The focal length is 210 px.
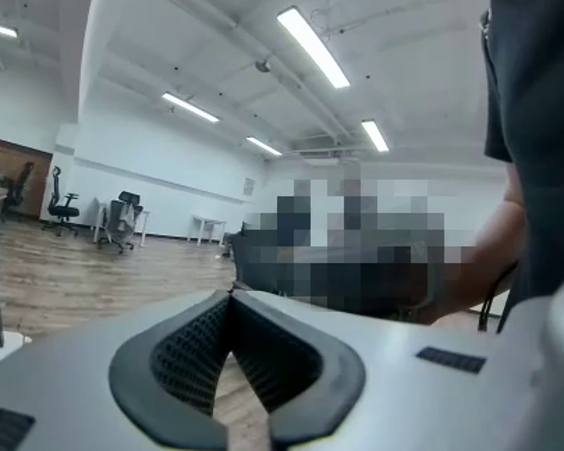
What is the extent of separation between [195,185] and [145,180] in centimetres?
135.1

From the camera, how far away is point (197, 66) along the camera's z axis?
2661 mm

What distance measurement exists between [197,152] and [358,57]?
4.140 meters

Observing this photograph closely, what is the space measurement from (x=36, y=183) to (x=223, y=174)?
452.1cm

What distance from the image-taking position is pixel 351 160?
511.8 centimetres

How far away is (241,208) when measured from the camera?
20.469 feet

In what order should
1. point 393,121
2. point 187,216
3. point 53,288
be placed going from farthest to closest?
point 187,216 → point 393,121 → point 53,288

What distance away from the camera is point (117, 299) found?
1641mm

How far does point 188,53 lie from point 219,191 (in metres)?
3.740

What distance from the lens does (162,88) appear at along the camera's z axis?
3109mm

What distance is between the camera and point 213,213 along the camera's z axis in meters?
5.696

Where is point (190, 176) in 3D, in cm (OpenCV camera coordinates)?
(-229.1, -122.6, 482.7)

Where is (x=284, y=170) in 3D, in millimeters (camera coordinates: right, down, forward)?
(108, -1512, 5749)

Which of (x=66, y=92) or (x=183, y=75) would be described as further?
(x=183, y=75)

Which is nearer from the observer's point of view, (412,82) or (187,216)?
(412,82)

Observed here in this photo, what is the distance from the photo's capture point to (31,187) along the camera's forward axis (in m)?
2.046

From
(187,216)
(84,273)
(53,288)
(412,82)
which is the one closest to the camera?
(53,288)

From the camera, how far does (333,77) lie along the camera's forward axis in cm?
195.6

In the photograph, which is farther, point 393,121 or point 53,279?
point 393,121

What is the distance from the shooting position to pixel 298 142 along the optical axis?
223.81 inches

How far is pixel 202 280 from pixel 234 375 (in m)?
1.840

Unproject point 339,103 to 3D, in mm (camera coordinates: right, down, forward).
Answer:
(1189, -2262, 3670)

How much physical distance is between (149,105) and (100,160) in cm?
167.8
